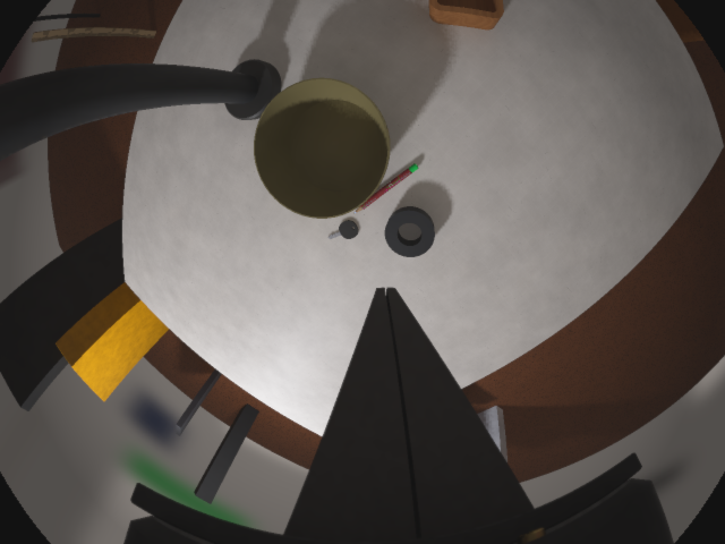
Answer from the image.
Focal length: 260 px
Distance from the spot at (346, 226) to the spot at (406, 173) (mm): 111
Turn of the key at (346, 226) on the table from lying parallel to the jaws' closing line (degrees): 25
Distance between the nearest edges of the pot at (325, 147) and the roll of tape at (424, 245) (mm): 44
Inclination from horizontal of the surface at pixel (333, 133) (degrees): 0
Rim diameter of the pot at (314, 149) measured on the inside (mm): 155
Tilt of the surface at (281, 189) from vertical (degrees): 9
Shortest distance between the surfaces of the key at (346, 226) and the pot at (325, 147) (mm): 37
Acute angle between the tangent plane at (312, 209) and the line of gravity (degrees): 8
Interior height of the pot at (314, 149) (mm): 60
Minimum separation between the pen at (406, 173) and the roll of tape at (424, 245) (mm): 27
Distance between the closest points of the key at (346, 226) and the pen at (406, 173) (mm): 12
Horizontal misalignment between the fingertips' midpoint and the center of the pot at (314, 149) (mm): 113
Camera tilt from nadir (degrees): 33
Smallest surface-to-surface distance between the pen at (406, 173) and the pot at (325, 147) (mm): 17
